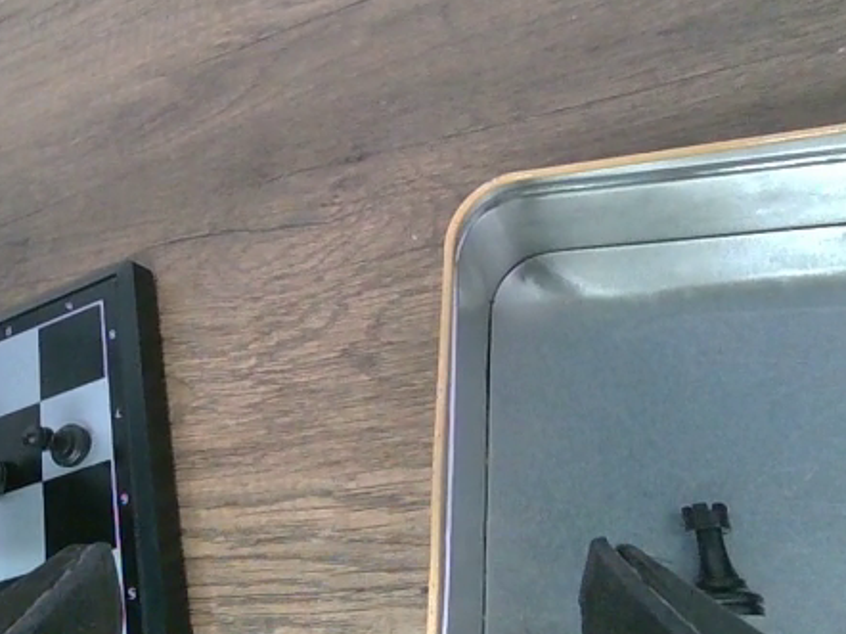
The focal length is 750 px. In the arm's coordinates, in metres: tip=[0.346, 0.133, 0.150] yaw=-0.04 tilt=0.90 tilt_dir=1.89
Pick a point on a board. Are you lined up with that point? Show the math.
Board: at (75, 359)
Where the gripper would land if lowered straight down: (539, 610)
Offset right in the image ≈ -0.167 m
Offset up in the image ≈ 0.090 m
Image right, in the arm's axes = (cos(yaw), sin(yaw)) = (cos(-0.04), sin(-0.04)) = (0.999, -0.040)
Image up, in the arm's axes = (-sin(yaw), cos(yaw)) = (0.040, 0.999)
Move = offset right × image right + offset up × image up = -0.167 × (0.999, -0.040) + 0.090 × (0.040, 0.999) = (-0.163, 0.097) m
Target = tip + move = (0.346, 0.133) + (-0.163, 0.097) = (0.183, 0.230) m
Length of the move = √((-0.163)² + 0.097²) = 0.190 m
Lined up (within 0.02 m)? 0.190 ≥ 0.02, so no
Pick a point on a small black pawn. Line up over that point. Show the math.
Small black pawn: at (69, 445)
Where the gripper would land if lowered straight down: (539, 610)
Offset right in the image ≈ -0.160 m
Offset up in the image ≈ 0.055 m
Image right, in the arm's axes = (cos(yaw), sin(yaw)) = (cos(-0.04), sin(-0.04)) = (0.999, -0.040)
Image up, in the arm's axes = (-sin(yaw), cos(yaw)) = (0.040, 0.999)
Move = offset right × image right + offset up × image up = -0.160 × (0.999, -0.040) + 0.055 × (0.040, 0.999) = (-0.158, 0.061) m
Target = tip + move = (0.346, 0.133) + (-0.158, 0.061) = (0.188, 0.194) m
Length of the move = √((-0.158)² + 0.061²) = 0.169 m
Lined up before the move (within 0.02 m)? 0.169 ≥ 0.02, so no
